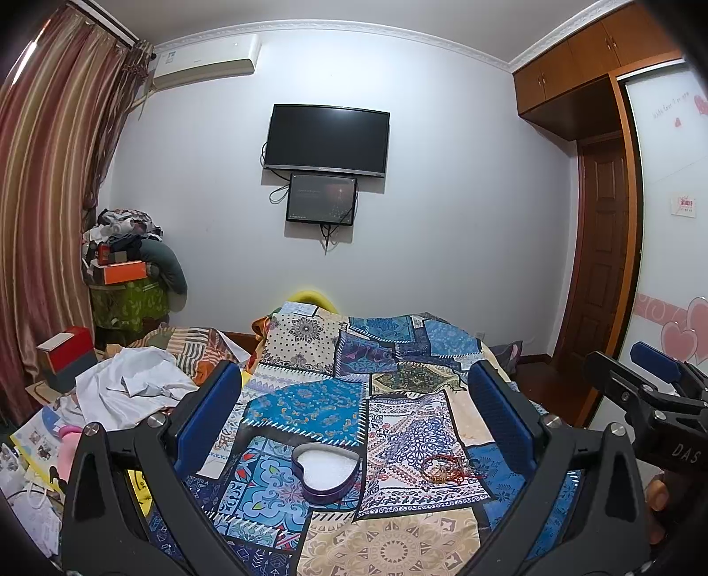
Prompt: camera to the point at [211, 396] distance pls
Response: 0.083 metres

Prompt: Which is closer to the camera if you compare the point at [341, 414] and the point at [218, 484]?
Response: The point at [218, 484]

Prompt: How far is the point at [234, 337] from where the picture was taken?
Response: 1.068 metres

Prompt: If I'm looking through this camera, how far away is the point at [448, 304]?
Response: 1.790 metres

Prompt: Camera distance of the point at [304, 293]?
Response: 1.665 metres

